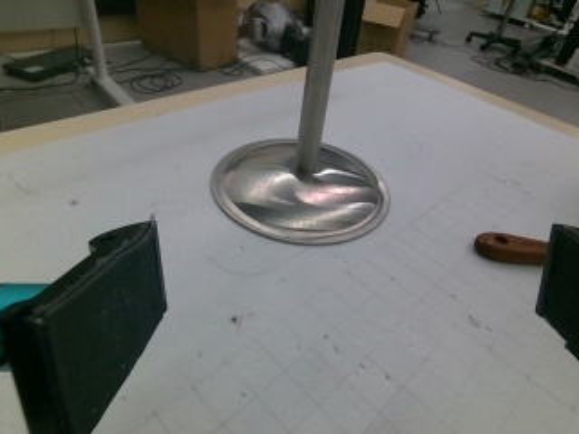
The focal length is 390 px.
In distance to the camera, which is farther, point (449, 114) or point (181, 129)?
point (449, 114)

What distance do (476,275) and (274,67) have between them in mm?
2154

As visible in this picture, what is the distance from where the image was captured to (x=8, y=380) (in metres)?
0.191

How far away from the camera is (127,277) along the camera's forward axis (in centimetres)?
7.5

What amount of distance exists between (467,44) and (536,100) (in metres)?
1.095

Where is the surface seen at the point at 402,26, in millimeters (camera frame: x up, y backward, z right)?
(1154, -2328, 683)

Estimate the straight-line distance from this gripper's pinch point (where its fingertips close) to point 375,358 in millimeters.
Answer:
128

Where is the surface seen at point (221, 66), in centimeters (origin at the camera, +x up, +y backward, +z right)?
(84.2, -220.8, -37.6)

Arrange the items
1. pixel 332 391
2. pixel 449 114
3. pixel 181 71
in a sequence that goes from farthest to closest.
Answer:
pixel 181 71 > pixel 449 114 > pixel 332 391

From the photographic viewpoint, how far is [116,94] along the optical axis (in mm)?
1757

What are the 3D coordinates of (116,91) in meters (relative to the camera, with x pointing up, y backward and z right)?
(0.555, -1.771, -0.761)

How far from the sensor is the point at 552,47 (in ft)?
9.675

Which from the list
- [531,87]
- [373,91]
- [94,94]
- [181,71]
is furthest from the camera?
[531,87]

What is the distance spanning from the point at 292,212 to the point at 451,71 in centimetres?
274.8

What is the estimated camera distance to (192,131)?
389 millimetres

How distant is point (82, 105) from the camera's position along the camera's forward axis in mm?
1790

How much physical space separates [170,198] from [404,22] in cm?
244.8

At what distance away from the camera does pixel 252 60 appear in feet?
7.515

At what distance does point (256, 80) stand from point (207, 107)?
0.107 meters

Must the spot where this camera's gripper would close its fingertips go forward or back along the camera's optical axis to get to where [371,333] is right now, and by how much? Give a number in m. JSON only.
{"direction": "forward", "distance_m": 0.114}

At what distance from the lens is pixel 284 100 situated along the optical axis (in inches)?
18.40

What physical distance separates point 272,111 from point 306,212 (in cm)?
18.3

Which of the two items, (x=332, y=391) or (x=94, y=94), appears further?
(x=94, y=94)

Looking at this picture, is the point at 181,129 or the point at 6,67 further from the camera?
the point at 6,67

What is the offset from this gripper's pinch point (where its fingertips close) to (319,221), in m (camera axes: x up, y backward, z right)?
(0.004, -0.182, 0.007)

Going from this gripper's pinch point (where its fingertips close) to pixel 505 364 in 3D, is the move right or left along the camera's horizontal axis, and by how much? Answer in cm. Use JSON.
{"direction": "right", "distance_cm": 10.8}

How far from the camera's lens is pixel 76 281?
0.210 feet
